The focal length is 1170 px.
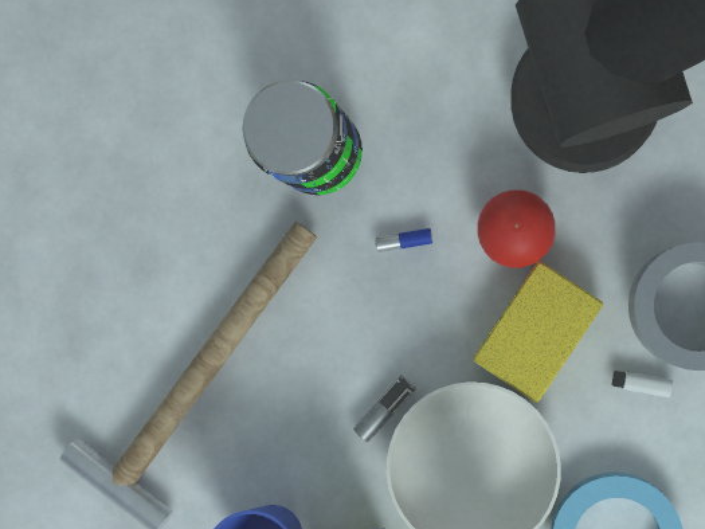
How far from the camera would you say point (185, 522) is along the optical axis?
3.520 ft

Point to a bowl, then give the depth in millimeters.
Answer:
(473, 469), 1037 millimeters

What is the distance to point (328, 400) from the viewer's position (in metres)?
1.060

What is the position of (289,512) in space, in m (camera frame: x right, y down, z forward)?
(-0.056, 0.222, 1.049)

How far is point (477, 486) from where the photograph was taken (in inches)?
40.80

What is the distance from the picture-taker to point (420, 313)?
1051 mm

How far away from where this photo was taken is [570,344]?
0.998 meters

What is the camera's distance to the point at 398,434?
1012mm

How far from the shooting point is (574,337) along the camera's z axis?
99.8cm

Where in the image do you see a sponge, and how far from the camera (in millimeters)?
(537,332), 1002 millimeters

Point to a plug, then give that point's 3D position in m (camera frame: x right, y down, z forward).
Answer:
[642,383], at (0.253, 0.104, 1.010)

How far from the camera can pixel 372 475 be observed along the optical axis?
1052mm

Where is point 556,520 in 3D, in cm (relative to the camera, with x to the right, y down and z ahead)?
(17.7, 22.3, 100.7)
